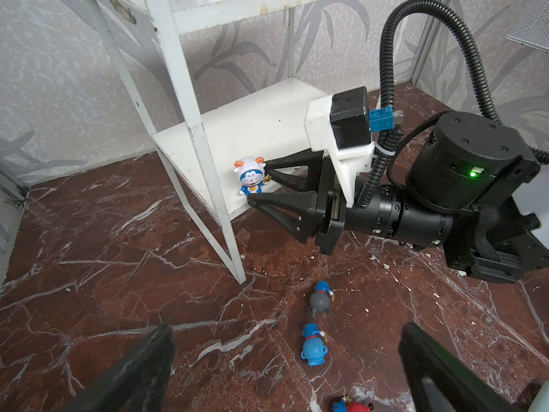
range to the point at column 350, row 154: 17 cm
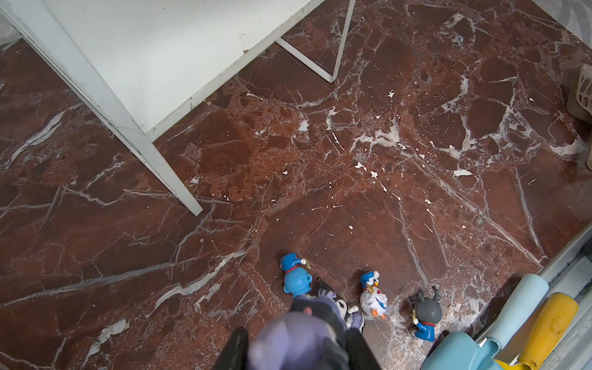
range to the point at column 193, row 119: 40 cm
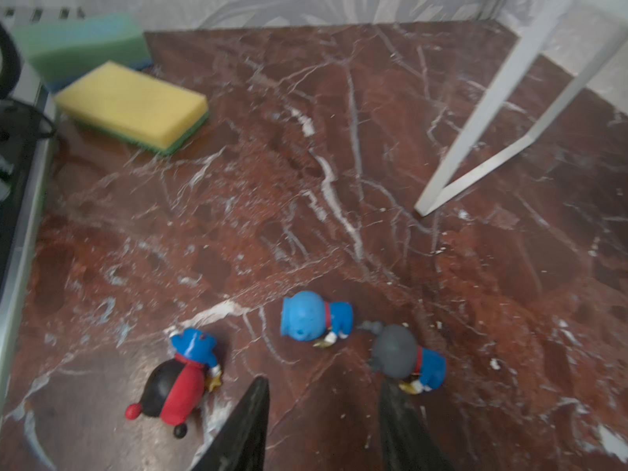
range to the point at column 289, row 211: 23 cm
